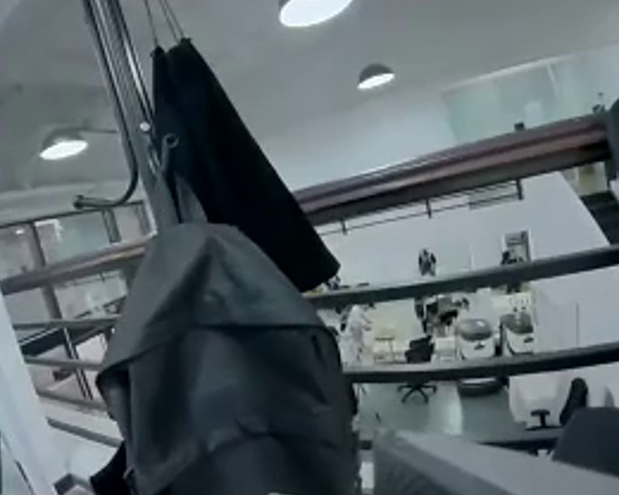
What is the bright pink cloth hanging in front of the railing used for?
The cloth hanging in front of the railing is black, not bright pink, and its use isn't clear.
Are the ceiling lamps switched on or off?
Switched on
Looking from the camera, how much further away is the spot at (298, 232) than the spot at (153, 305) (meters)?
0.143 m
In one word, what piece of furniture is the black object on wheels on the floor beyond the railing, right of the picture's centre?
Chair
What's the distance between the spot at (298, 232) and the point seen at (236, 422) (meters)?
0.214 m
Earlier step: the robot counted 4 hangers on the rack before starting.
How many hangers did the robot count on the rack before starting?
The robot counted 4 hangers on the rack.
